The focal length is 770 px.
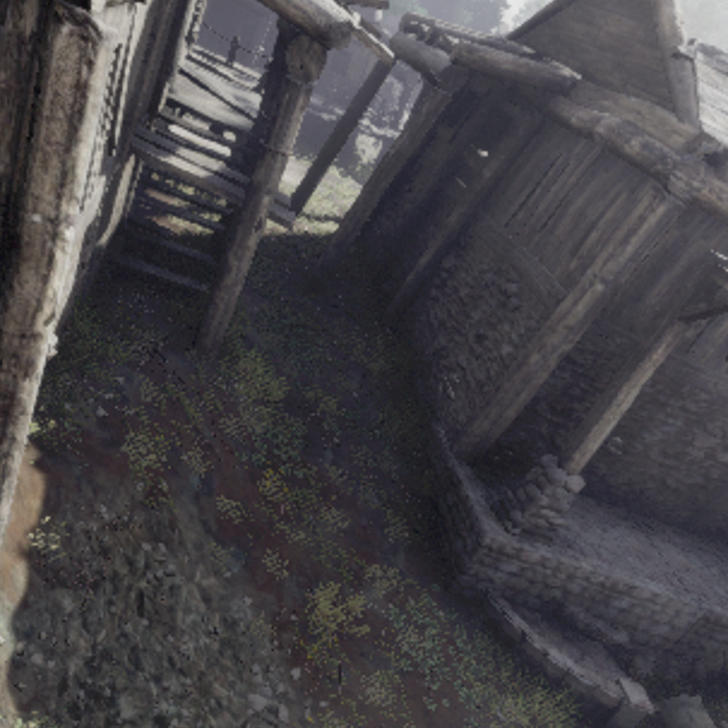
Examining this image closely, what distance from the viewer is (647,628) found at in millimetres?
13280

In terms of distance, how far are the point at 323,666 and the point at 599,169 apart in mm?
9364

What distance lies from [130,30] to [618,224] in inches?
321

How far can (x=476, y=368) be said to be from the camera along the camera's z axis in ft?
47.9

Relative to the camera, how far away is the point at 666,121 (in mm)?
13197

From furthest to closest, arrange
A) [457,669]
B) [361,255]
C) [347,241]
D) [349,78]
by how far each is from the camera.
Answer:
[349,78] → [361,255] → [347,241] → [457,669]

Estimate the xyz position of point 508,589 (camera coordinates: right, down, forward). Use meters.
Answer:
(2.13, 3.54, 12.49)

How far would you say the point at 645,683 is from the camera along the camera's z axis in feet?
42.8

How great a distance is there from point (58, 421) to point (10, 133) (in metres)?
4.33

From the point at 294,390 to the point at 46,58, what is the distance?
9153 millimetres

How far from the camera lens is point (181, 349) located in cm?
1186

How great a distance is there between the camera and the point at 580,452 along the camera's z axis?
1219 cm

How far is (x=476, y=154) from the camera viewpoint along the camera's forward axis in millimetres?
17927

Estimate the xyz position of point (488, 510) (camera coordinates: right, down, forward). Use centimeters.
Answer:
(190, 239, 1295)

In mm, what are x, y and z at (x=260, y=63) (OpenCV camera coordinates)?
(-4318, -11941, 31017)

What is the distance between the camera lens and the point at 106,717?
7.81m

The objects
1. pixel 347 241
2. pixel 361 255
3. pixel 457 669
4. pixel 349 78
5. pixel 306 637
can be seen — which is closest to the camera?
pixel 306 637

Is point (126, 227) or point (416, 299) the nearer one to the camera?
point (126, 227)

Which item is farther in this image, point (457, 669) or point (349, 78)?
point (349, 78)

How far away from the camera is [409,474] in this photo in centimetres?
1417

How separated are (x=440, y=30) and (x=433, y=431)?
877 cm

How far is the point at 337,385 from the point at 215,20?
21.1 meters
